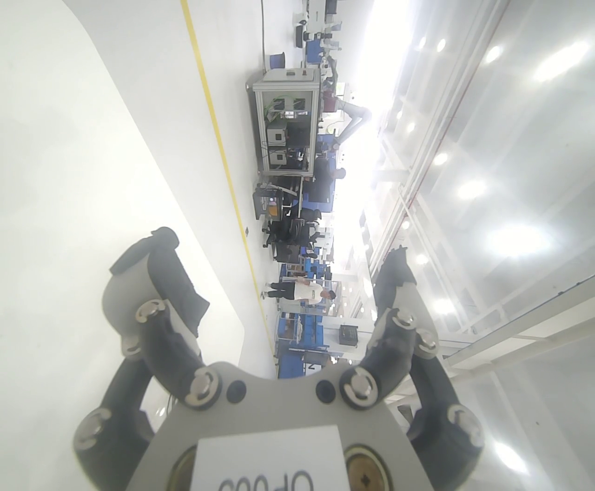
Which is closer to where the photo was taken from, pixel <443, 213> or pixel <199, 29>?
pixel <199, 29>
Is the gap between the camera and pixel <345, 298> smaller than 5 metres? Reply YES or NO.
NO
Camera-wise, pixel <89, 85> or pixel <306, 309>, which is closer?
pixel <89, 85>
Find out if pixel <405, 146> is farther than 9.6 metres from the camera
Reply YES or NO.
NO
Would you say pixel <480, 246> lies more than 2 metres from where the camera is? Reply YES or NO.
YES
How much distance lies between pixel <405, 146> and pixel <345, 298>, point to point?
4.72 metres
